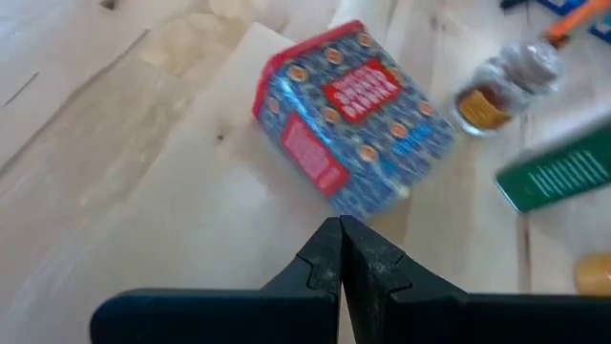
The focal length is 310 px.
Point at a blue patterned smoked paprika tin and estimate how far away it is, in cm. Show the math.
Location: (342, 109)
Edge pixels: (288, 49), (409, 186)
Size in the image = sqrt((409 - 288)**2 + (186 - 49)**2) = 183 px
Physical size ~ 7.8 cm
Distance = focal length * physical size / size in the image = 310 * 7.8 / 183 = 13.2 cm
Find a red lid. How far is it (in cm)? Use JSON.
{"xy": [353, 27], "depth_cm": 15.3}
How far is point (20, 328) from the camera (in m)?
0.11
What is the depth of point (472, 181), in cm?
20.4
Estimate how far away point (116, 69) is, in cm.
15.7
